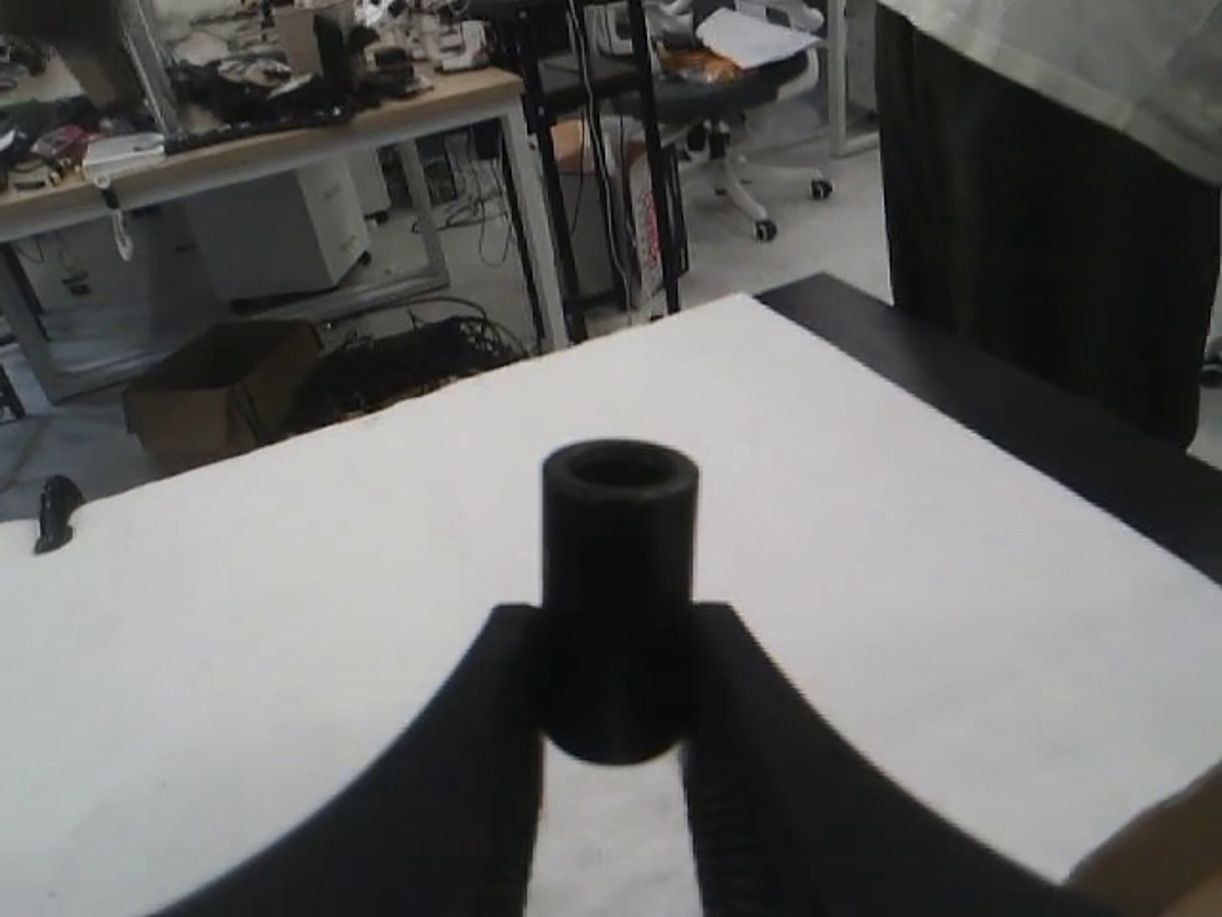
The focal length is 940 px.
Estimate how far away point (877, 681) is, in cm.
39.3
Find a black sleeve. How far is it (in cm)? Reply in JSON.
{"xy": [619, 554], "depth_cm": 10.1}
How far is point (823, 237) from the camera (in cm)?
269.8
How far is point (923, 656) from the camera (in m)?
0.400
